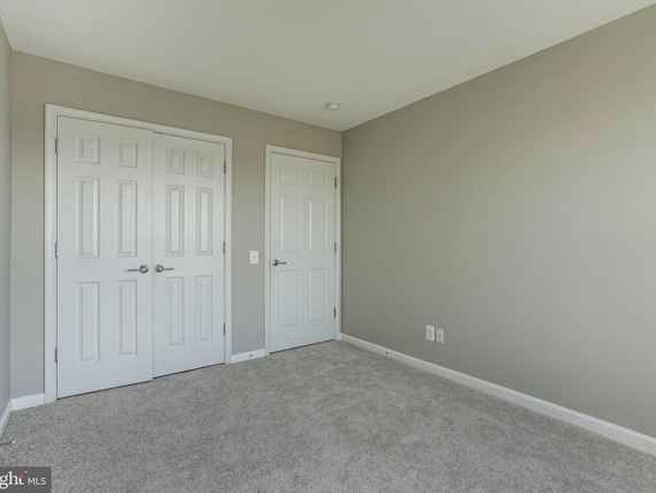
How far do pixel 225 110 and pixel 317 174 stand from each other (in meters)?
1.15

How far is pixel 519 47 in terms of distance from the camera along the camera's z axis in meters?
2.30

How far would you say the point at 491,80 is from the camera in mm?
2606

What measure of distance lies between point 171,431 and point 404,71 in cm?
293

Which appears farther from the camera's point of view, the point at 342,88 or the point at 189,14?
the point at 342,88

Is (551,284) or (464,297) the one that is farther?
(464,297)

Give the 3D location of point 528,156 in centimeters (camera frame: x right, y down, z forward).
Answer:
(141, -63, 240)

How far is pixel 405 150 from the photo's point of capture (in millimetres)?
3335

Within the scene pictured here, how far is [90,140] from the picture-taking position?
270 cm

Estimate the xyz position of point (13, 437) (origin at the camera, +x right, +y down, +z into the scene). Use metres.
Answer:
(-1.85, 1.12, 2.13)

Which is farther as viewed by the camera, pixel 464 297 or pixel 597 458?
pixel 464 297

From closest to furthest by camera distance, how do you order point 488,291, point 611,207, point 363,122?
point 611,207 → point 488,291 → point 363,122

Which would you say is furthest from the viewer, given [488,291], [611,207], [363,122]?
[363,122]

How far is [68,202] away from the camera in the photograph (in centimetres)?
263

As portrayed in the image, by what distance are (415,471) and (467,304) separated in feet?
4.63

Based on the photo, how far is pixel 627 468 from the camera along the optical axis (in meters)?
1.75

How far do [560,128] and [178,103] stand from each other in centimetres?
297

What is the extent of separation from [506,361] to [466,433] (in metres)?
0.72

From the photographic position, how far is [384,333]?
358 centimetres

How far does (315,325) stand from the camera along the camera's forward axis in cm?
395

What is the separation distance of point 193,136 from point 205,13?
127 cm

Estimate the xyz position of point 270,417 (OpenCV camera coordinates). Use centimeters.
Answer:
(-38, 113, 233)

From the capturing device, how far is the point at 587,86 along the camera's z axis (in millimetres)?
2110
